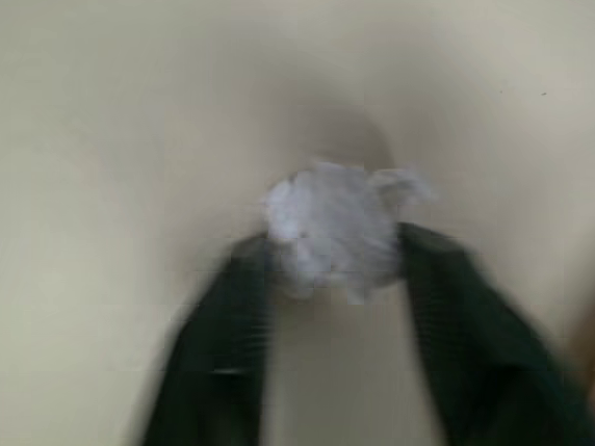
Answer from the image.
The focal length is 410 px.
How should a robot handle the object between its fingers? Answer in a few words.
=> Squeeze gently to avoid tearing it.
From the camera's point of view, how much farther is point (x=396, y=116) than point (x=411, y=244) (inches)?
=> Roughly 1.3 in.
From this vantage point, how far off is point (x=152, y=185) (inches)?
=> Approximately 4.0 in.
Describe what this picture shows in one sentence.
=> A blurry view shows two dark gripper fingers on either side of a crumpled white wad, above a pale, plain surface.
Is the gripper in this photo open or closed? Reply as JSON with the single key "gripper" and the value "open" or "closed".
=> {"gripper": "open"}
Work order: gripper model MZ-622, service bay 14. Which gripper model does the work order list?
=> The work order lists gripper model MZ-622.
